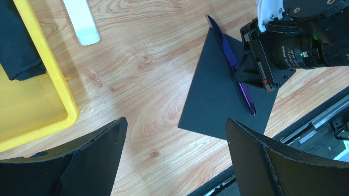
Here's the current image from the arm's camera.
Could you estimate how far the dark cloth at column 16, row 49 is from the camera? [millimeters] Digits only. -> 230
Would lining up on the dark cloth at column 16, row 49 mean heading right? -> No.
